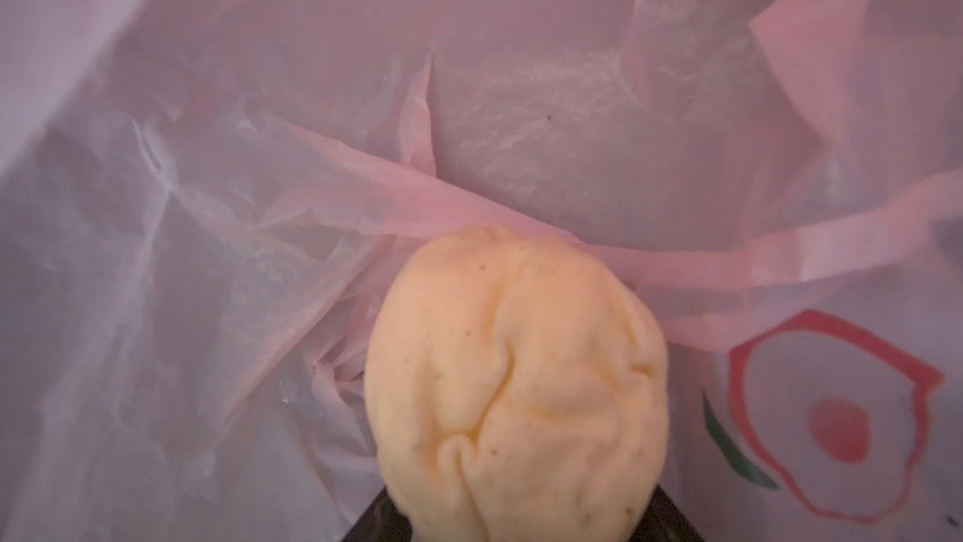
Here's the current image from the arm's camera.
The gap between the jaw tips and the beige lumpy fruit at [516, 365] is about 3.9 cm.
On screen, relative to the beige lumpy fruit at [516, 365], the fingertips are lower.
